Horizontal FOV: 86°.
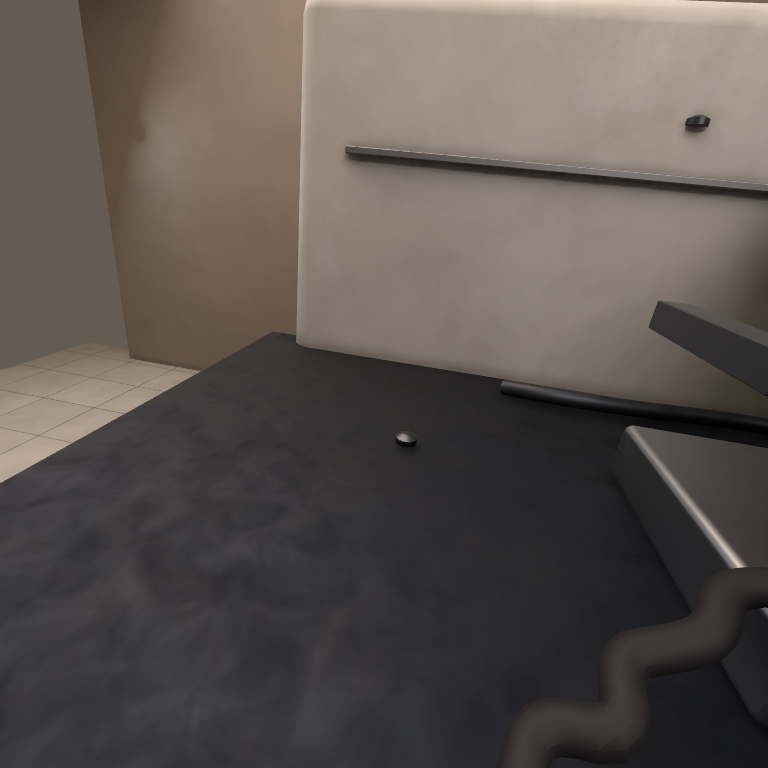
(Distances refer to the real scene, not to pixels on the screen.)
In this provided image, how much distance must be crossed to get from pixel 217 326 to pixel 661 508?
249.5 centimetres

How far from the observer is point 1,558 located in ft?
1.31

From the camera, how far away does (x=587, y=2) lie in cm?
74.6

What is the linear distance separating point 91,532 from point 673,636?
0.54 m

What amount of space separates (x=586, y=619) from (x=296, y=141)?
2.30 meters

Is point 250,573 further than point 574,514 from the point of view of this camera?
No

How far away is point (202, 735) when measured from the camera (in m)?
0.29

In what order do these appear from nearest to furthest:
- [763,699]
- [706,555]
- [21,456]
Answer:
[763,699] < [706,555] < [21,456]

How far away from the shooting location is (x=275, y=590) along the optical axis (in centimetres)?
39.9

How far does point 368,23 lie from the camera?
0.81 meters

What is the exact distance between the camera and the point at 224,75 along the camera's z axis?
201.5 cm

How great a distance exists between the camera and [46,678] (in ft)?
1.01

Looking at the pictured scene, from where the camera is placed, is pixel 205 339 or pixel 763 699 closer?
pixel 763 699

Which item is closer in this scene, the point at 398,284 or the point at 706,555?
the point at 706,555

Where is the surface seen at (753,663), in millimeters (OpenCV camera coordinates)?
(304, 230, 336)

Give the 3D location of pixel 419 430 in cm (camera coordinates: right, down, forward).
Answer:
(6.3, 8.3, 72.9)

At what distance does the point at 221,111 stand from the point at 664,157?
2.10 metres

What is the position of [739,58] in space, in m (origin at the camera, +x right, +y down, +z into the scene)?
(0.631, -0.578, 0.726)

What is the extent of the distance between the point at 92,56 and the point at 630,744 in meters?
3.12

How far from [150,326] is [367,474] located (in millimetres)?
2551

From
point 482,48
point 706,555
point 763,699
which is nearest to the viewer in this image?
point 763,699

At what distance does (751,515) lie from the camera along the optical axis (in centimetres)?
44.2

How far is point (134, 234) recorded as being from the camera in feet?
7.90
